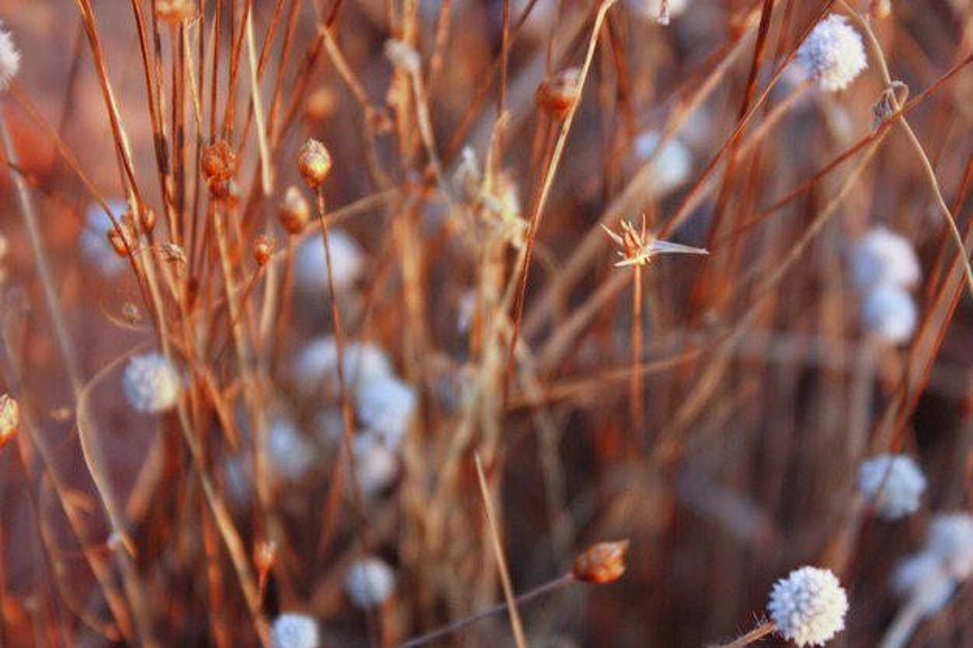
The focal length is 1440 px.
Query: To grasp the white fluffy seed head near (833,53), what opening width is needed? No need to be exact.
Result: About 1 cm.
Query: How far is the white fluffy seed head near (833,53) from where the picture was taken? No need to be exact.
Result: About 20 cm.
